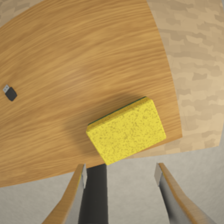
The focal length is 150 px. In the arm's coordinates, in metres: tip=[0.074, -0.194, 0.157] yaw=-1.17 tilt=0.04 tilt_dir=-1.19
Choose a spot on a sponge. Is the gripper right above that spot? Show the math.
Sponge: pixel (126, 131)
Where the gripper would land: (115, 132)
Gap right in the picture ≈ 0.017 m
Gap up in the picture ≈ 0.002 m
Picture right, in the arm's axes = (cos(yaw), sin(yaw)) = (cos(-1.17), sin(-1.17)) = (0.390, -0.921)
Picture up, in the arm's axes = (-sin(yaw), cos(yaw)) = (0.921, 0.390)
Move = gap right * picture right + gap up * picture up = 0.017 * (0.390, -0.921) + 0.002 * (0.921, 0.390) = (0.008, -0.015) m
Target = tip + move = (0.074, -0.194) + (0.008, -0.015) = (0.082, -0.209) m
Length of the move = sqrt(0.008^2 + (-0.015)^2) = 0.017 m
Lined up (within 0.02 m)? 0.017 < 0.02, so yes
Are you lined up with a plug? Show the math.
Plug: pixel (10, 92)
Where the gripper would land: (115, 132)
Gap right in the picture ≈ -0.177 m
Gap up in the picture ≈ 0.066 m
Picture right, in the arm's axes = (cos(yaw), sin(yaw)) = (cos(-1.17), sin(-1.17)) = (0.390, -0.921)
Picture up, in the arm's axes = (-sin(yaw), cos(yaw)) = (0.921, 0.390)
Move = gap right * picture right + gap up * picture up = -0.177 * (0.390, -0.921) + 0.066 * (0.921, 0.390) = (-0.008, 0.189) m
Target = tip + move = (0.074, -0.194) + (-0.008, 0.189) = (0.066, -0.005) m
Length of the move = sqrt((-0.008)^2 + 0.189^2) = 0.189 m
Lined up (within 0.02 m)? 0.189 >= 0.02, so no
